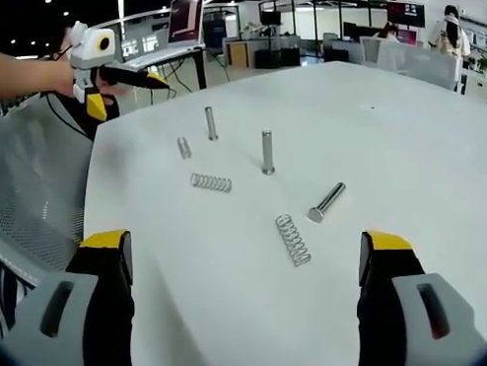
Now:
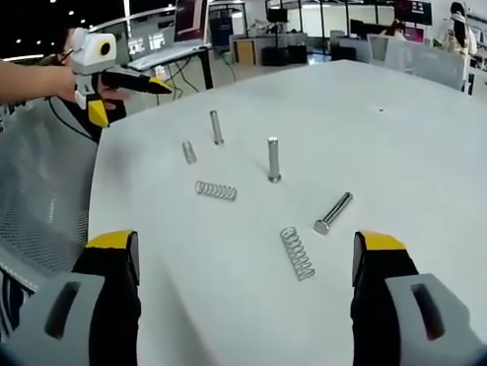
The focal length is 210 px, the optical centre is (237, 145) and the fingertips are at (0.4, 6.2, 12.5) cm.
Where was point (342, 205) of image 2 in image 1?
[335, 194]
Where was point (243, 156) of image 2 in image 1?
[237, 151]
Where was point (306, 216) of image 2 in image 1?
[300, 204]
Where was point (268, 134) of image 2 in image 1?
[262, 127]
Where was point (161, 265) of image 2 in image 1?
[155, 259]
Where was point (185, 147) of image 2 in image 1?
[180, 143]
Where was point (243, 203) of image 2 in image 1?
[237, 194]
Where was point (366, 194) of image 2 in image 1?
[358, 185]
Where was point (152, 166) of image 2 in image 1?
[147, 161]
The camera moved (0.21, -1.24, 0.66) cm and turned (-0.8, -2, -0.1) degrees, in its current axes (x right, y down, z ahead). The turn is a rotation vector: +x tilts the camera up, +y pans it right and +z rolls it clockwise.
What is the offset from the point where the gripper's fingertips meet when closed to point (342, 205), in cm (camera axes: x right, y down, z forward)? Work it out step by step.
Same point in image 1: (335, 194)
Lens distortion: too large to triangulate
Depth by eye ≈ 19.3 cm
Right of the camera ≈ 10.9 cm
Down from the camera ≈ 6.3 cm
From the fingertips = (right, down, depth) - fingertips = (10.9, 6.3, 19.3) - (0.4, 6.2, 12.5) = (10.5, 0.1, 6.8) cm
Between the fingers? no
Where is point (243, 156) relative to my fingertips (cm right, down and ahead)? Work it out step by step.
Same point in image 1: (237, 151)
Lens distortion: small
Without the rotation = (237, 151) rotated by (0.8, 2, 0.1) degrees = (244, 148)
Disparity in y = 148 - 156 = -8 px, too small to triangulate
Depth by eye ≈ 31.5 cm
Right of the camera = (x - centre x) × depth / focal length = (243 - 237) × 31.5 / 210 = 0.9 cm
Down from the camera = (y - centre y) × depth / focal length = (156 - 145) × 31.5 / 210 = 1.6 cm
From the fingertips = (right, down, depth) - fingertips = (0.9, 1.6, 31.5) - (0.4, 6.2, 12.5) = (0.5, -4.6, 19.0) cm
Between the fingers? no
